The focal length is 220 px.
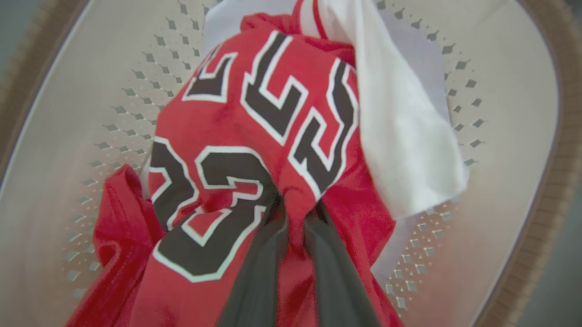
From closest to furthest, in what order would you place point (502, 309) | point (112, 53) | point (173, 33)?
point (502, 309), point (112, 53), point (173, 33)

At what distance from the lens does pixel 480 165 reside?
125 mm

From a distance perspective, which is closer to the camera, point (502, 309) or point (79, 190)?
point (502, 309)

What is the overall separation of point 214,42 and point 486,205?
0.701ft

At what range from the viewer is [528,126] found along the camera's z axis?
10.6 centimetres

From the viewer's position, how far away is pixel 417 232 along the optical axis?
15.2 cm

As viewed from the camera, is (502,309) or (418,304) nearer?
(502,309)

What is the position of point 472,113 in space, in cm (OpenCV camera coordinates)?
(11.4, -3.7, 13.6)

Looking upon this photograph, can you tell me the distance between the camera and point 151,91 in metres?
0.16

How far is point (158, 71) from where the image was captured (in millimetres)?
155

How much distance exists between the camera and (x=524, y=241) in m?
0.10

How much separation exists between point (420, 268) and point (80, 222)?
0.23 meters

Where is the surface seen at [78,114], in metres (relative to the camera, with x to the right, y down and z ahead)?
(-0.122, -0.034, 0.122)

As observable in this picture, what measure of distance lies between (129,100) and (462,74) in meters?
0.22

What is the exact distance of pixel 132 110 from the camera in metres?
0.15

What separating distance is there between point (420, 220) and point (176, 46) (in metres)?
0.21

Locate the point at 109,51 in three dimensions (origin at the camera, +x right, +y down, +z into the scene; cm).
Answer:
(-10.3, -6.9, 12.1)

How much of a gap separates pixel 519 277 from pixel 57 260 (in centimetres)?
25.4

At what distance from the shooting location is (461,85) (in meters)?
0.14

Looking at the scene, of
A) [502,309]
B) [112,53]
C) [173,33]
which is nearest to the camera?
[502,309]

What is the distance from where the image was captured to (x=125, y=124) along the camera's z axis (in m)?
0.15

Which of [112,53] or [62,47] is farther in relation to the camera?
[112,53]

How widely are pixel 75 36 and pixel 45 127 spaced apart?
5.0 cm
